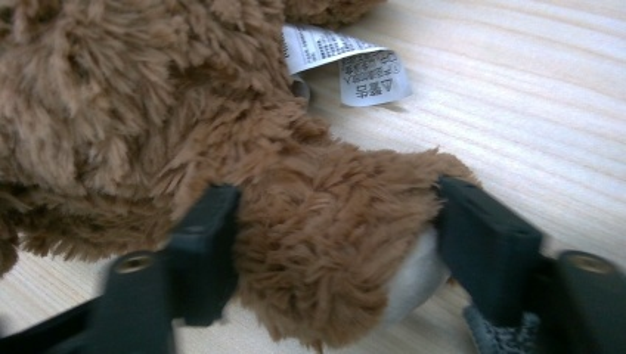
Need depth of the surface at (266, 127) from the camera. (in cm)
Looks like 9.9 cm.

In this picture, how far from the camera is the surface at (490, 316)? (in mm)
About 73 mm.

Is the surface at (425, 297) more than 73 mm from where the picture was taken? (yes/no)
Yes.

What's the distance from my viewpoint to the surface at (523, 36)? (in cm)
Somewhere near 15.0 cm.

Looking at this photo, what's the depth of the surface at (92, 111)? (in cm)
I'd say 8.1 cm.

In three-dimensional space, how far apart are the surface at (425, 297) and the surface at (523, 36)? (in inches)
~5.3 in

